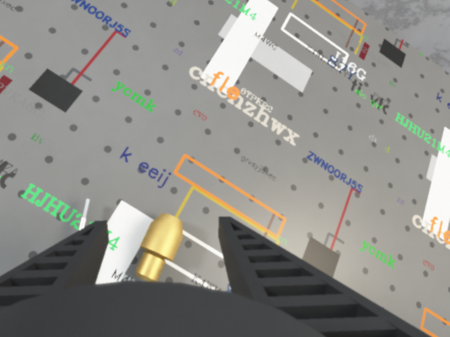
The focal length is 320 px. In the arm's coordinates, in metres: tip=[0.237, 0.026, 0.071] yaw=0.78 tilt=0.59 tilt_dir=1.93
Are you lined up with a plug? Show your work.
Plug: at (159, 246)
Where the gripper would land: (137, 238)
Error right in the picture ≈ 0.009 m
Error up in the picture ≈ -0.006 m
Picture right, in the arm's axes = (cos(yaw), sin(yaw)) = (cos(0.78), sin(0.78)) = (0.711, 0.703)
Picture up, in the arm's axes = (-sin(yaw), cos(yaw)) = (-0.703, 0.711)
Move = error right × picture right + error up × picture up = 0.009 × (0.711, 0.703) + (-0.006) × (-0.703, 0.711) = (0.011, 0.002) m
New position = tip + move = (0.237, 0.026) + (0.011, 0.002) = (0.248, 0.028) m
Length of the move = √(0.011² + 0.002²) = 0.011 m
Lined up (within 0.02 m)? 0.011 < 0.02, so yes
